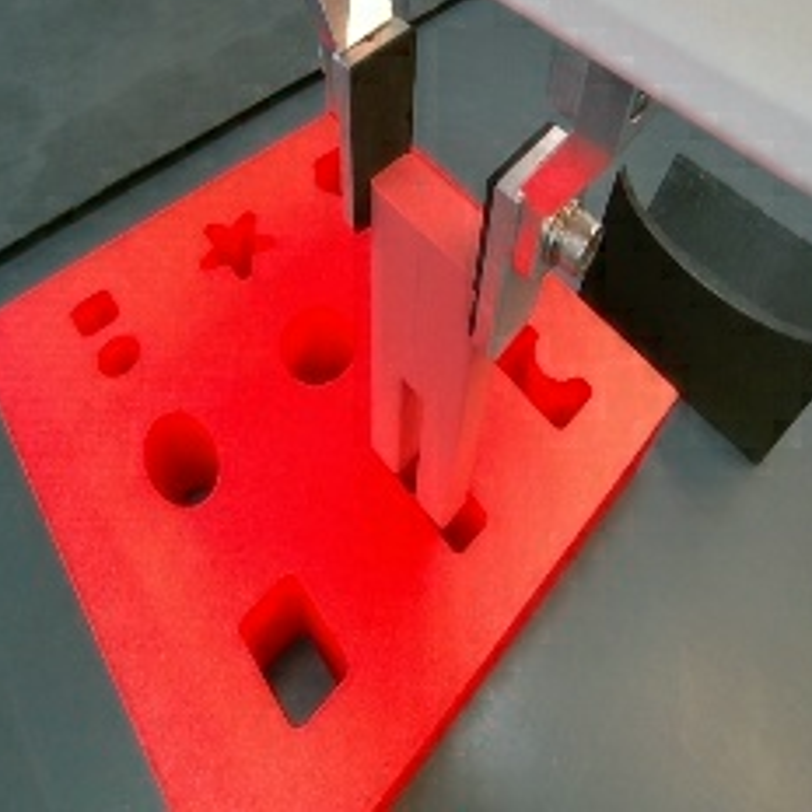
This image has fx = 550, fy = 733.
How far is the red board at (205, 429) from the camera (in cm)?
22.3
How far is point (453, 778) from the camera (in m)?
0.213
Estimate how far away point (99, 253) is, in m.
0.269
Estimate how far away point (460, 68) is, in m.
0.458
